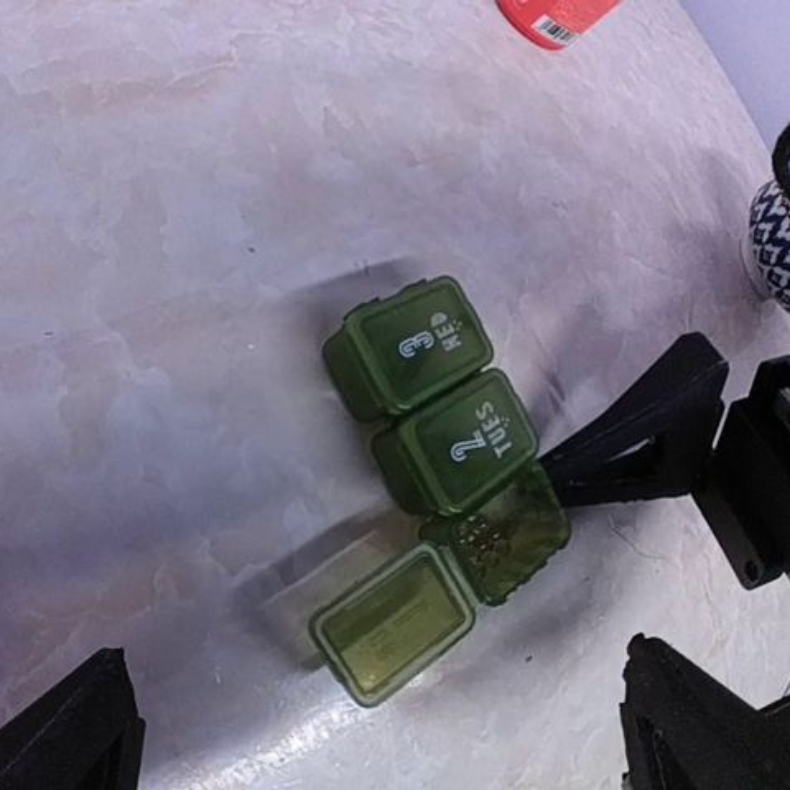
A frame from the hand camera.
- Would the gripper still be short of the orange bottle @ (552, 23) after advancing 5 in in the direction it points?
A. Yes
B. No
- A
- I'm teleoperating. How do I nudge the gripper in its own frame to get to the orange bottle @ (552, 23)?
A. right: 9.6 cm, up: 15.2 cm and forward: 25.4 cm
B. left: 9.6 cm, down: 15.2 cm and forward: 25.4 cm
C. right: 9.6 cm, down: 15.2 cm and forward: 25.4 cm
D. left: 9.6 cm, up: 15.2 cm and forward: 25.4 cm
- A
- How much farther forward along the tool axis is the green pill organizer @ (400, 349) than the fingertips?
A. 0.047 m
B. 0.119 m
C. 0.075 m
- C
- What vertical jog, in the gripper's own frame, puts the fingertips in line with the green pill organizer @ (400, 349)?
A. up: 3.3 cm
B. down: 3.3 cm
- A
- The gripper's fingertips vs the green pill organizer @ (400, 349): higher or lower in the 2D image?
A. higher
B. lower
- B
